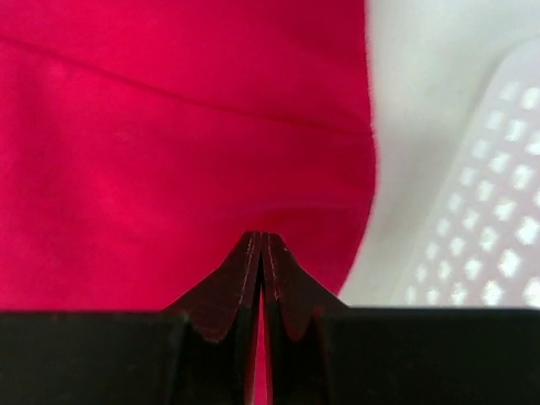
Would the point at 384,345 be more than 2 inches from the camera in this shot?
A) No B) Yes
A
Who is nearer to the camera, the point at 120,374 or the point at 376,226?
A) the point at 376,226 B) the point at 120,374
B
What is the distance between the camera and the point at 424,210?
A) 4 inches B) 19 inches C) 12 inches D) 7 inches
D
Would the point at 431,181 be farther from the viewpoint than the point at 261,140?
A) Yes B) No
A
